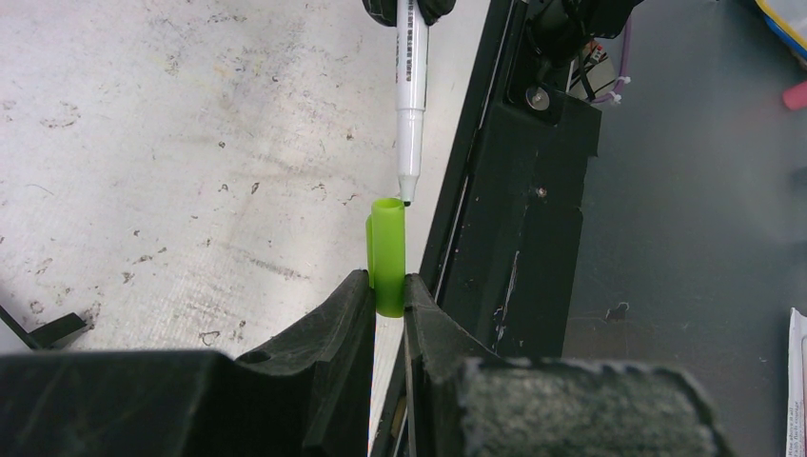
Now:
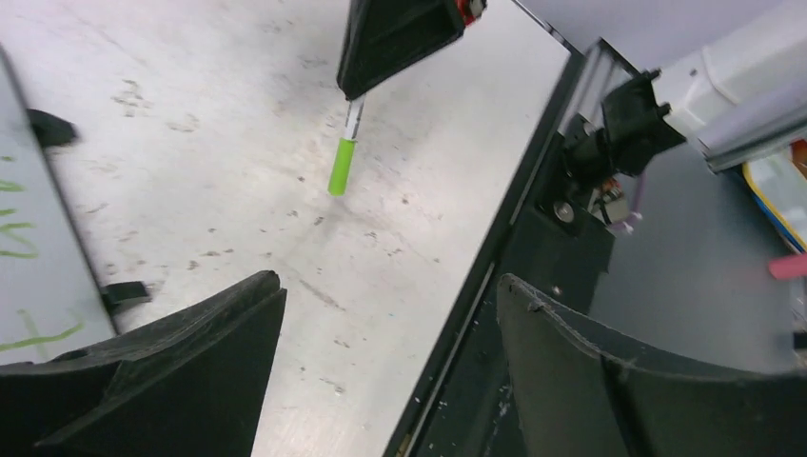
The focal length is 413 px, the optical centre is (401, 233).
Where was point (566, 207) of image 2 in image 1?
[540, 92]
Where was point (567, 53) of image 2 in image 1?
out of view
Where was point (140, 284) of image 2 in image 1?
[73, 315]
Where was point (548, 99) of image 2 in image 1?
out of view
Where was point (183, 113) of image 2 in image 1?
[56, 104]
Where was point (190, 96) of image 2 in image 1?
[58, 79]
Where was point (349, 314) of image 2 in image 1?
[315, 281]
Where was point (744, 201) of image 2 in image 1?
[752, 25]
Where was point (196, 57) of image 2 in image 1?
[46, 25]
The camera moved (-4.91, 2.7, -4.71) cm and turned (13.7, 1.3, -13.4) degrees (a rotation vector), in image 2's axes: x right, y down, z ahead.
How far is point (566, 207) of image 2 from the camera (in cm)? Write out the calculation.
Same point in image 1: (540, 92)
Lens distortion: small
Corrected for the turn = (540, 92) rotated by (-13.7, -1.3, 13.4) degrees = (540, 228)
Disparity in x = 540 − 566 = -26 px
Pixels from centre = 540 − 401 = 139 px
Depth = (focal length × move right − pixels from centre × move ahead) ÷ disparity = (413 × (-4.91) − 139 × (-4.71)) ÷ (-26) = (-2027.83 − (-654.69)) ÷ (-26) = -1373.14 ÷ (-26) = 52.8 cm
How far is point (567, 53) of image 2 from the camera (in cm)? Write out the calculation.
Same point in image 1: out of view, so can't triangulate
Depth ≈ 65.9 cm
